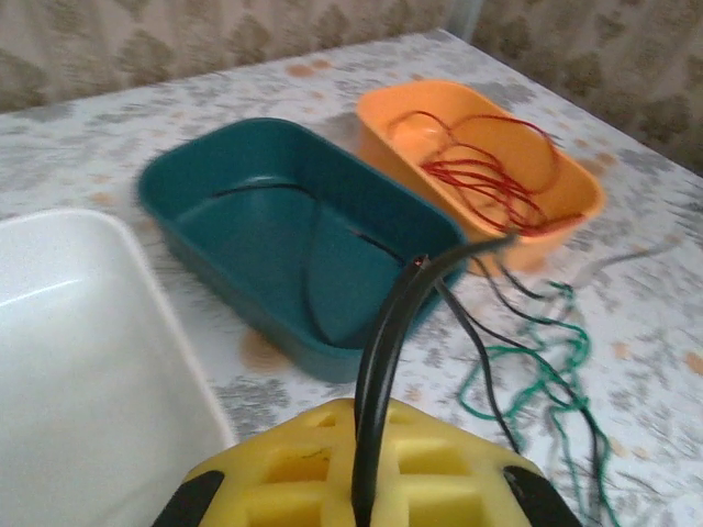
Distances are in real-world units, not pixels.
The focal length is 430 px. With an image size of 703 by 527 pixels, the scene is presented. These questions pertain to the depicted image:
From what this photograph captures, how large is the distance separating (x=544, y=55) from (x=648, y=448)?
2.117 feet

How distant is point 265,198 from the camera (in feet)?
1.352

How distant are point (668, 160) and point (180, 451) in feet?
2.212

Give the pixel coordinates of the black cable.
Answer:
(380, 351)

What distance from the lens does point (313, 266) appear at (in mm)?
367

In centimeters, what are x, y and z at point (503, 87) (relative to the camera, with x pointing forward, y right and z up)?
(65.7, 22.9, 27.4)

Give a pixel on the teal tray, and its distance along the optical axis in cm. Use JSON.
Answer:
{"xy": [253, 299], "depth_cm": 26.2}

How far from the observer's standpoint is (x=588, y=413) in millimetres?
316

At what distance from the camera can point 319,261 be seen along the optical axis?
371mm

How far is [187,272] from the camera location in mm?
348

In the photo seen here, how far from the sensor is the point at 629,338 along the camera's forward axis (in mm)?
369

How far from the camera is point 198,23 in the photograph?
52.6 cm

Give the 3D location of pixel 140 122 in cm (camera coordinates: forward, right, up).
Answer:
(46.9, -23.8, 15.7)

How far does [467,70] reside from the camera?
675 millimetres

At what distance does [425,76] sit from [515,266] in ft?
1.267

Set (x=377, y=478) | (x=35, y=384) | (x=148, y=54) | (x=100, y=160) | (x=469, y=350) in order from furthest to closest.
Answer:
(x=148, y=54)
(x=100, y=160)
(x=469, y=350)
(x=35, y=384)
(x=377, y=478)

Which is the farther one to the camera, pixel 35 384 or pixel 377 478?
pixel 35 384

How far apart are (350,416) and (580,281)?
39.0 cm

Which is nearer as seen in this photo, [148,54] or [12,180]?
[12,180]

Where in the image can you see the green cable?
(553, 355)
